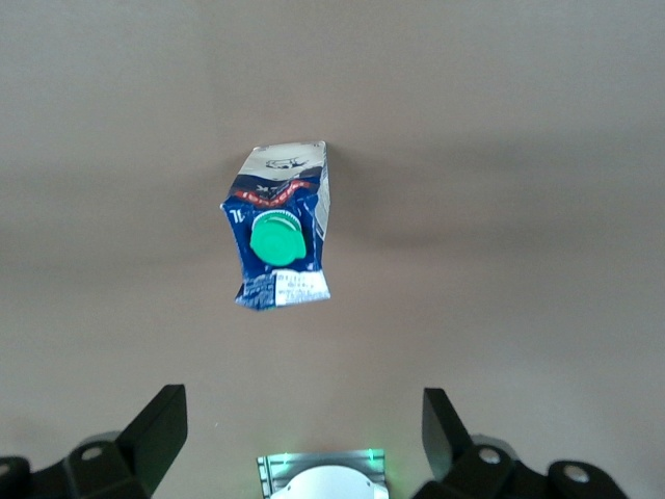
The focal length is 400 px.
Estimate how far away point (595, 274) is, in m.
0.489
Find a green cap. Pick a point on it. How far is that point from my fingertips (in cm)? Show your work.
Where the fingertips would meet: pixel (308, 397), depth ~ 16.4 cm
Green cap: pixel (277, 241), depth ~ 24.5 cm
Forward = object depth - fingertip depth = 24.5 - 16.4 = 8.1 cm
Right of the fingertips ~ -2.4 cm
Down from the fingertips ~ -6.5 cm
Total distance = sqrt(forward**2 + right**2 + down**2) = sqrt(8.1**2 + (-2.4)**2 + (-6.5)**2) = 10.7 cm
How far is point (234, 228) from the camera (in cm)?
25.0
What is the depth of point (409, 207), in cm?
44.5
